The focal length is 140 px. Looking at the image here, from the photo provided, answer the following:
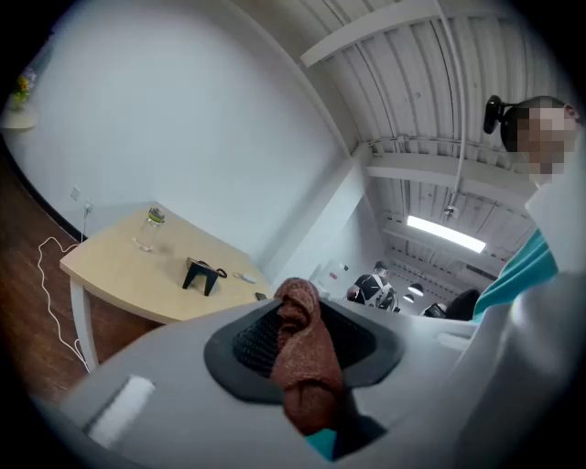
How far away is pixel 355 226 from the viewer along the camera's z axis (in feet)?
8.10

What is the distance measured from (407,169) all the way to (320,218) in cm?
124.8

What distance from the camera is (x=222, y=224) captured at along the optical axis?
119.3cm

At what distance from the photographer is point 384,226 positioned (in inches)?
119.91

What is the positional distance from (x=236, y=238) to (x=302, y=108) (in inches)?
60.88

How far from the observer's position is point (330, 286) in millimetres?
1883

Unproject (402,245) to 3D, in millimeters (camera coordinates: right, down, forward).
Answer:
(3029, 431, 3357)

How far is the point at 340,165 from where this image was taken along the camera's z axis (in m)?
1.74

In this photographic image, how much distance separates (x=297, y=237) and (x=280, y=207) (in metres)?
0.38

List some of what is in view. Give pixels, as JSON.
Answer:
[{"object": "phone", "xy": [261, 296]}, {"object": "reddish-brown cloth", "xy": [304, 367]}]

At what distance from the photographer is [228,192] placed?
113.1cm

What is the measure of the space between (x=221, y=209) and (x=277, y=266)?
83.6cm

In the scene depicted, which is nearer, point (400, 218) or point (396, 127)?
point (396, 127)

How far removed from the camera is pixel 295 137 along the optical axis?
1.29m

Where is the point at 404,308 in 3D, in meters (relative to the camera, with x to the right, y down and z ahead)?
(3.489, 2.501, 3.431)

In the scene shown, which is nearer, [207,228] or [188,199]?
[188,199]

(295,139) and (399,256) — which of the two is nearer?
(295,139)

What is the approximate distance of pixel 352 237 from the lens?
2.52 meters
